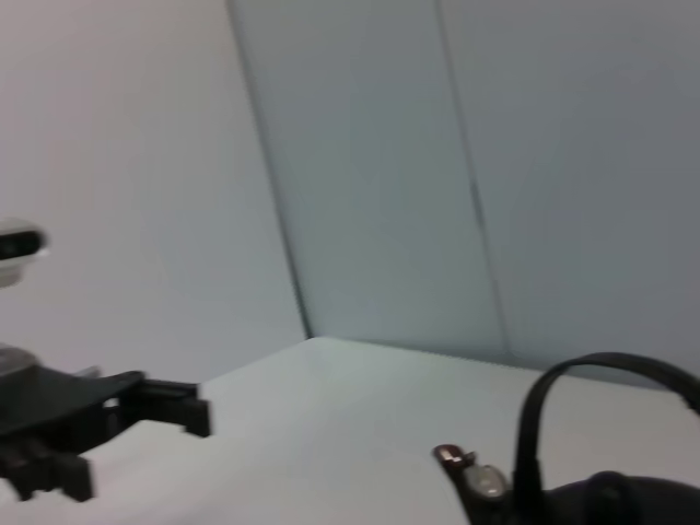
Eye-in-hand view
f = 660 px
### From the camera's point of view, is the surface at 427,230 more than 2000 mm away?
no

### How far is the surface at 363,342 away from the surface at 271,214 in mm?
240 mm

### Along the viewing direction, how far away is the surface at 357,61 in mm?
781 mm

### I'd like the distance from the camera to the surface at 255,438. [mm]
688 mm

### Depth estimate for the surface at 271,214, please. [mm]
1002 mm

